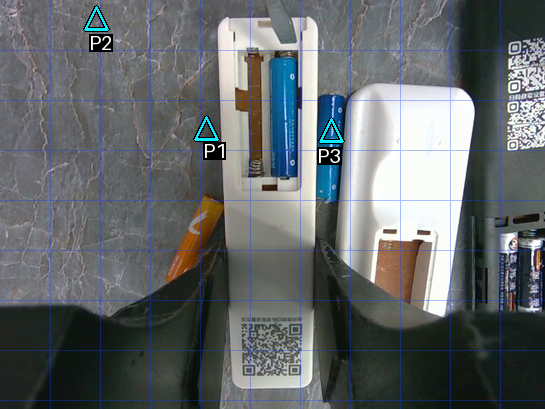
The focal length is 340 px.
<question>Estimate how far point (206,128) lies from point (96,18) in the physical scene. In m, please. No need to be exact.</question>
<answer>Best guess: 0.06 m.</answer>
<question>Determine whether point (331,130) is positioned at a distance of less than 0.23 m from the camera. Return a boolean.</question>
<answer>True</answer>
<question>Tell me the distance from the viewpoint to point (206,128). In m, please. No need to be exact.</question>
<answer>Roughly 0.14 m.</answer>
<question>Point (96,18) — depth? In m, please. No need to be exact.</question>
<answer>Somewhere near 0.13 m.</answer>
